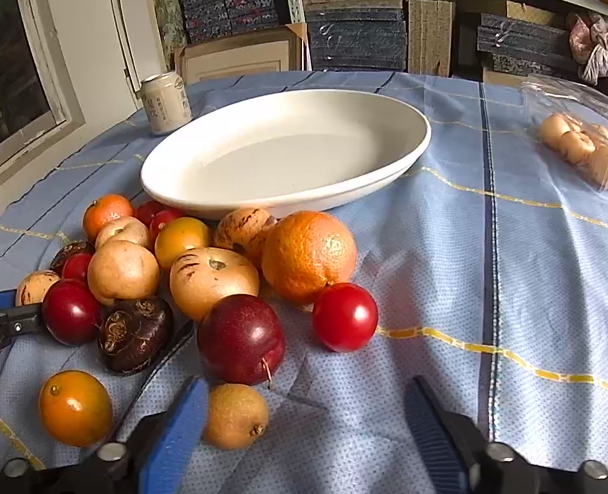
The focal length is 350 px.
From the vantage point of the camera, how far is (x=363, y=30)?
1196mm

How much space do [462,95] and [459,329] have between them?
469 mm

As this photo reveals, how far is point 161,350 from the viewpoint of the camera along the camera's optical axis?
171 mm

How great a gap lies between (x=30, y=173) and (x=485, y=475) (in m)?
1.451

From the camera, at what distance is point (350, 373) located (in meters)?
0.152

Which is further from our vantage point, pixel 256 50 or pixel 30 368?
pixel 256 50

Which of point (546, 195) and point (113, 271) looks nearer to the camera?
point (113, 271)

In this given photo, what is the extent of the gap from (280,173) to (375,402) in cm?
21.6

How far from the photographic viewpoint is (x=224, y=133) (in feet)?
1.262

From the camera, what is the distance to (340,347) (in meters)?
0.155

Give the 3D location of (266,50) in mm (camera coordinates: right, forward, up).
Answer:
(-152, 1298, 820)

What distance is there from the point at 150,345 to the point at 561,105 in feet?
1.590

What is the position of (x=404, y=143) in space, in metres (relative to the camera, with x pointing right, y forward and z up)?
(0.088, 0.293, 0.093)

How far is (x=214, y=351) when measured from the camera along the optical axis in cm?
13.9

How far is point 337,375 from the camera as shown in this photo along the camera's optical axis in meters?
0.152

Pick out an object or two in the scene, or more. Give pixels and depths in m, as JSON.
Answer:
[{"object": "worktop", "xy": [569, 288], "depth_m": 0.171}]

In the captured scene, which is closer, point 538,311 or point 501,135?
point 538,311

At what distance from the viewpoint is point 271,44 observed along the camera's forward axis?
127.4 cm
